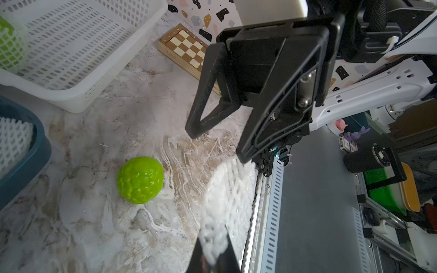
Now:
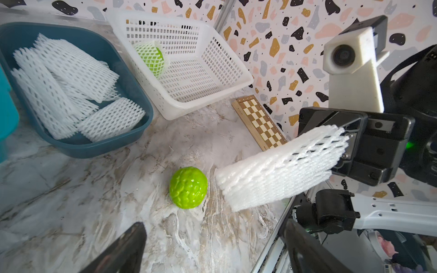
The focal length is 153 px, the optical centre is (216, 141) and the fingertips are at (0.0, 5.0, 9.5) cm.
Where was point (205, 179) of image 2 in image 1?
[157, 160]
